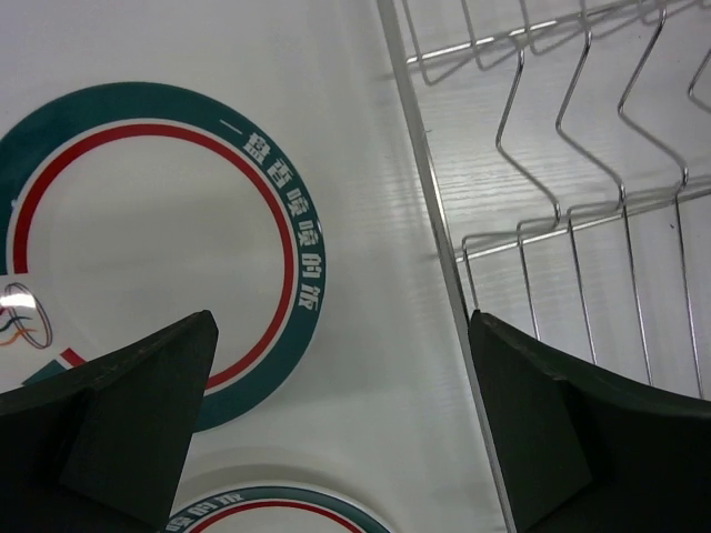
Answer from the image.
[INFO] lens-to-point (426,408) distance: 0.275 m
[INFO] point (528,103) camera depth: 0.252 m
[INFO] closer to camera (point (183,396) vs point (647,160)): point (183,396)
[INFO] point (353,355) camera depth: 0.269 m
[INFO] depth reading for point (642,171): 0.259 m
